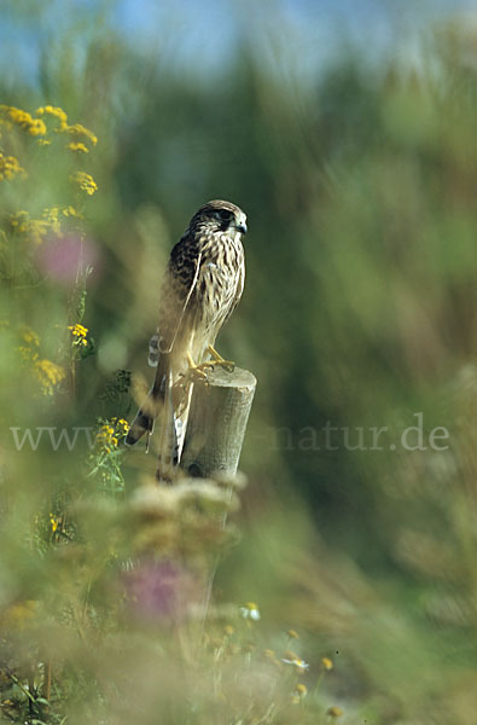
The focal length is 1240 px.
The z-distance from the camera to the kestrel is 5 feet.
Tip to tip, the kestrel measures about 1 foot.
